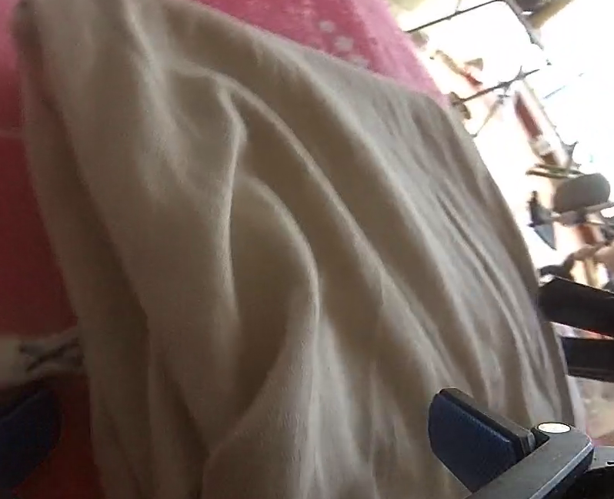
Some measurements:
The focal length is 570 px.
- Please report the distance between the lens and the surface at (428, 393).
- ~6.7 in
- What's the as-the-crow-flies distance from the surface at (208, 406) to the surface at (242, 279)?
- ~1.1 in
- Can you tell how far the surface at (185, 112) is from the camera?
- ~5.4 in
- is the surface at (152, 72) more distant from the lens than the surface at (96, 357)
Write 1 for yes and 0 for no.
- 1
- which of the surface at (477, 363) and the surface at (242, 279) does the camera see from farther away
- The surface at (477, 363)
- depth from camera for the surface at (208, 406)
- ~4.1 in
